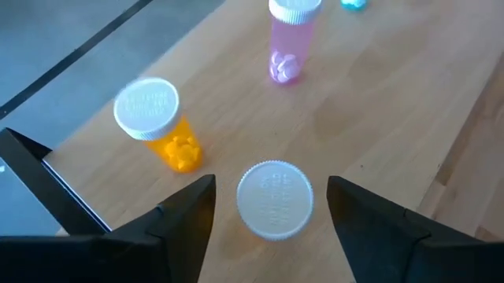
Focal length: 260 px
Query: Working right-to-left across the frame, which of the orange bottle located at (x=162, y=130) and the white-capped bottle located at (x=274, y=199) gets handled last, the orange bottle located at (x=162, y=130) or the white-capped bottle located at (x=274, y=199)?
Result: the orange bottle
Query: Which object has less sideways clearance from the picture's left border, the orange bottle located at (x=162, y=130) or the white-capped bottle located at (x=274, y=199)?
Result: the orange bottle
